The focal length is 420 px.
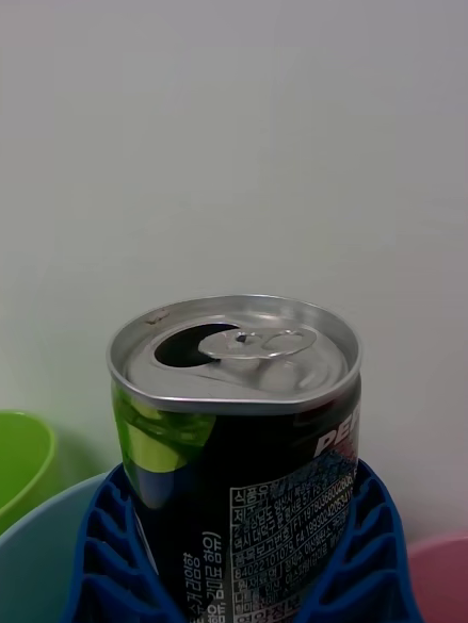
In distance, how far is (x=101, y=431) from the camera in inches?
12.79

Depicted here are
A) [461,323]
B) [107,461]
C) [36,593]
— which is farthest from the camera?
[107,461]

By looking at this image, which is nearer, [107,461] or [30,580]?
[30,580]

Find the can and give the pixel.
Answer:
(237, 458)

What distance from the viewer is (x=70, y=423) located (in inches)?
13.39

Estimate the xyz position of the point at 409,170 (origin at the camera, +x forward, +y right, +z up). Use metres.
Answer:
(0.177, 0.074, 0.060)

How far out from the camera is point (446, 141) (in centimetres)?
16.9

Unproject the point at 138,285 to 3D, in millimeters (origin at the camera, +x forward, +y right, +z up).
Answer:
(263, -60, 16)

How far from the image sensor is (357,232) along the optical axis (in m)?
0.194

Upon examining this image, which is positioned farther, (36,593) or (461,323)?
(36,593)

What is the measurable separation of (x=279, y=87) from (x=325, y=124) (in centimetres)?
2.7

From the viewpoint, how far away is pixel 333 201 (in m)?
0.195

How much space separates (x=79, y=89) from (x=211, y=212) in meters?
0.107

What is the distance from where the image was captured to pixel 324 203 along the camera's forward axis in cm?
19.7

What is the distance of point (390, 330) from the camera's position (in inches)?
7.86

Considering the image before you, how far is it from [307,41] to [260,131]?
4.1 cm

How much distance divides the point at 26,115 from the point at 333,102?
0.193 metres

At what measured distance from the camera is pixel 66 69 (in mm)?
240
